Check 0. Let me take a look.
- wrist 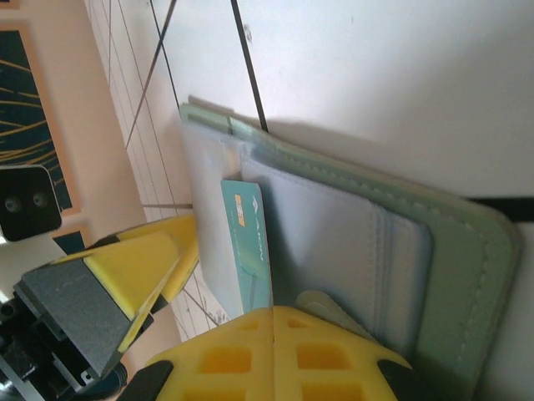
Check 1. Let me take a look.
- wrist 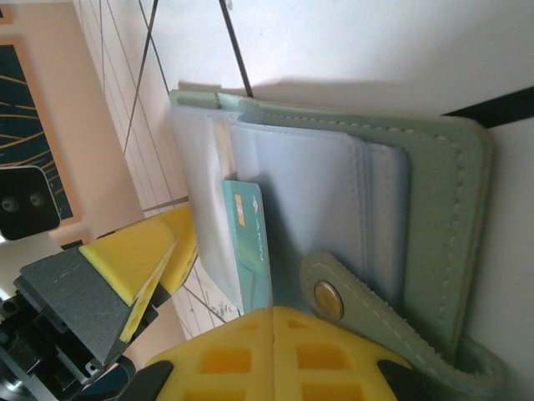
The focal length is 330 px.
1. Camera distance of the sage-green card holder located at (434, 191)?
0.06 meters
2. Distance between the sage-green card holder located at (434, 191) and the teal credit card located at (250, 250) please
0.07 meters
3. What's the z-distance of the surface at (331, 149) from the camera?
0.08 meters
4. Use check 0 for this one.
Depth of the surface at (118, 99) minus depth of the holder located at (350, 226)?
0.39 meters
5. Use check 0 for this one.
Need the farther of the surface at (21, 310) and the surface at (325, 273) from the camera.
The surface at (21, 310)
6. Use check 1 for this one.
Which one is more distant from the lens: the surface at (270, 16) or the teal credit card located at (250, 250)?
The teal credit card located at (250, 250)
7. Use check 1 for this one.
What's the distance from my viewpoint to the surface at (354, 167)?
0.07 meters
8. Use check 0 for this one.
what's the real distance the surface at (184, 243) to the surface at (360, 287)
0.15 meters
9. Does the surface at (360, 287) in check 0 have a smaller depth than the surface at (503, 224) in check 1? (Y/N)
N
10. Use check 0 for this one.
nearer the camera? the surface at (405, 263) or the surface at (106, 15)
The surface at (405, 263)
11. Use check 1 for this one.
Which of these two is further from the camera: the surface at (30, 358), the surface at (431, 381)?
The surface at (30, 358)
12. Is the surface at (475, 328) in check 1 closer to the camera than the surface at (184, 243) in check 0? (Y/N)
Y
